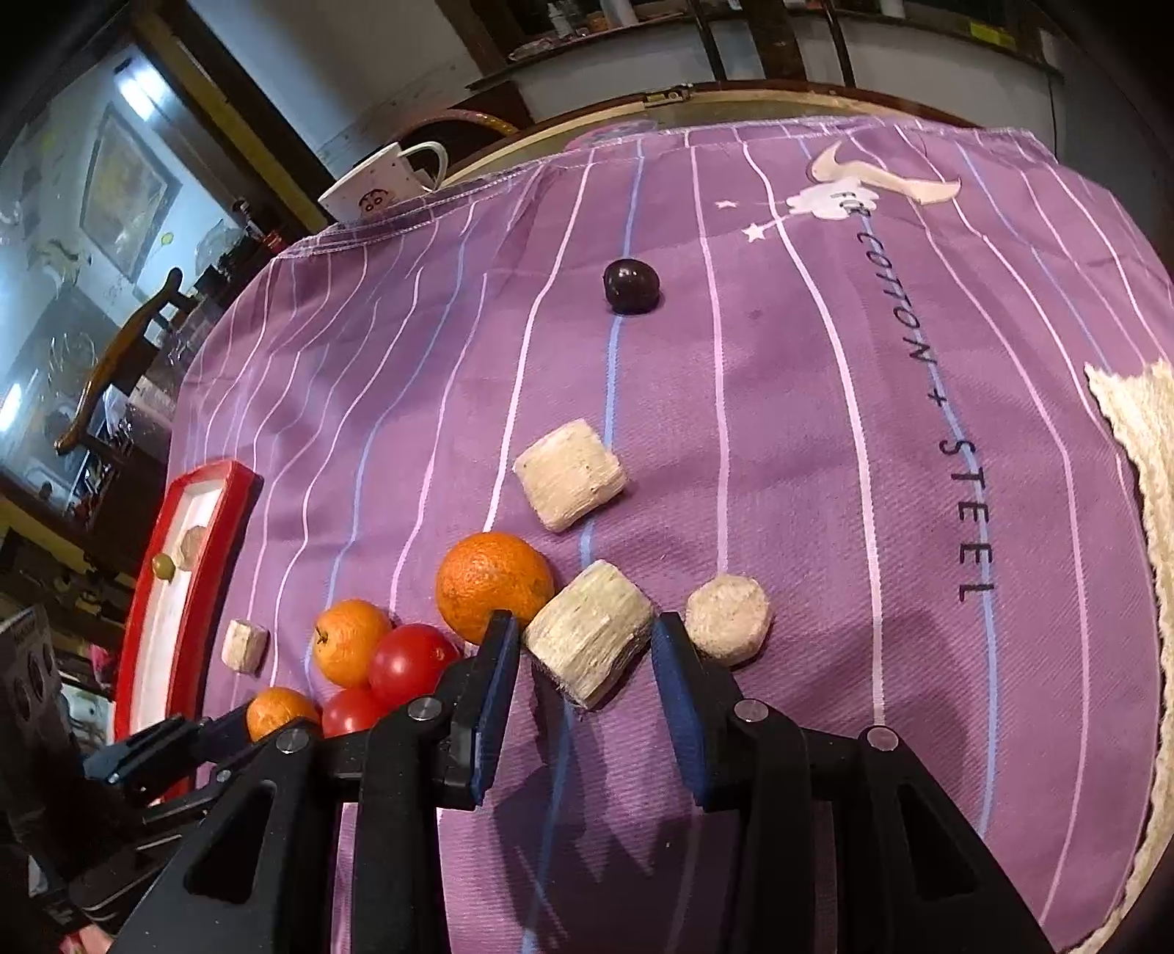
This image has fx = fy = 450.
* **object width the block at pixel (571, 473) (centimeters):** 3.0
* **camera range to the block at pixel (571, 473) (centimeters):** 14.0
